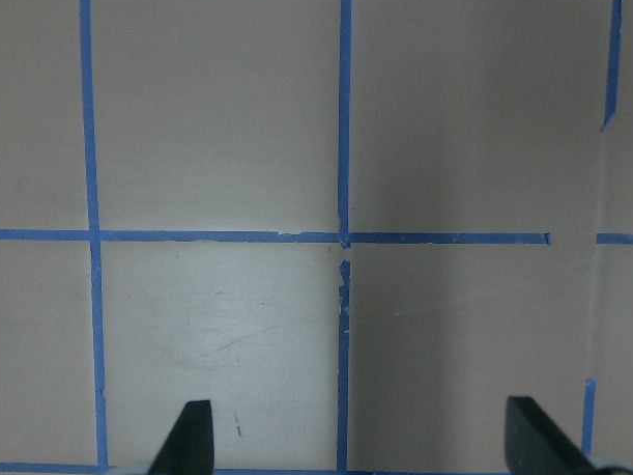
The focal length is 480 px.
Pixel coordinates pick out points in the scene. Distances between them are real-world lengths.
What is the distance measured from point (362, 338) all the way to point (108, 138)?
1.000ft

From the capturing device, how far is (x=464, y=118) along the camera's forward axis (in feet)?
1.441

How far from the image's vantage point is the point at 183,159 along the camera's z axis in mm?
449

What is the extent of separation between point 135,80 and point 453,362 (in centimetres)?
40.0

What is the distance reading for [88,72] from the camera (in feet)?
1.450

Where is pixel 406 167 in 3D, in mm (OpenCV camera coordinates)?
(84, -65, 445)

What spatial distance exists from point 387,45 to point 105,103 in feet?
0.869

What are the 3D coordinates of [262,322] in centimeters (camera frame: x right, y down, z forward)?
(-5.2, 8.1, 46.4)

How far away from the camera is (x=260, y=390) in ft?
1.546

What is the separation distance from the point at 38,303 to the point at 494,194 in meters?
0.447

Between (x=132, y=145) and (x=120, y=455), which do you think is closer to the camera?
(x=132, y=145)

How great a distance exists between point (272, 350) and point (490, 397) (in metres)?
0.216

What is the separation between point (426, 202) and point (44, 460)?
458 millimetres

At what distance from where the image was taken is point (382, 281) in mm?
457

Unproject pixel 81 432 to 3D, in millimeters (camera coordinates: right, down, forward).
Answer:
(-235, 195, 480)

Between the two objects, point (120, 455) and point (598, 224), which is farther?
point (120, 455)

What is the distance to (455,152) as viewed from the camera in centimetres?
44.3

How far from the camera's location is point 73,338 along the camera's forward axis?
1.540ft

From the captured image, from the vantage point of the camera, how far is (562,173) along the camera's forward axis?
0.442m

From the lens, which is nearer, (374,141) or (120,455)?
(374,141)

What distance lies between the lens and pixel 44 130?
0.449 metres
